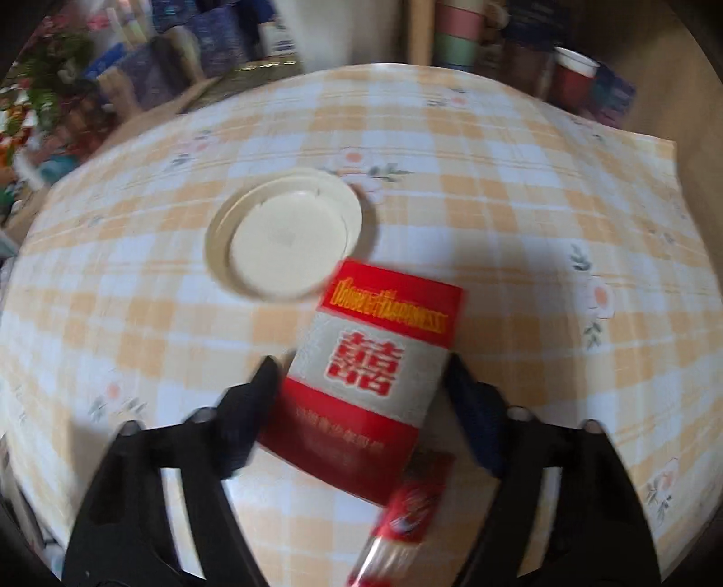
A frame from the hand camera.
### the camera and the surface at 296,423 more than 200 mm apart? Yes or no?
no

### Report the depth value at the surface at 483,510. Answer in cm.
9.0 cm

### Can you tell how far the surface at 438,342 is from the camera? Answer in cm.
9.7 cm

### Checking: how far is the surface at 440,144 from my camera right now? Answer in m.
0.193 m

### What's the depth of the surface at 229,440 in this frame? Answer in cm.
6.5 cm

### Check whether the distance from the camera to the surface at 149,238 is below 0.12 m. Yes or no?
no

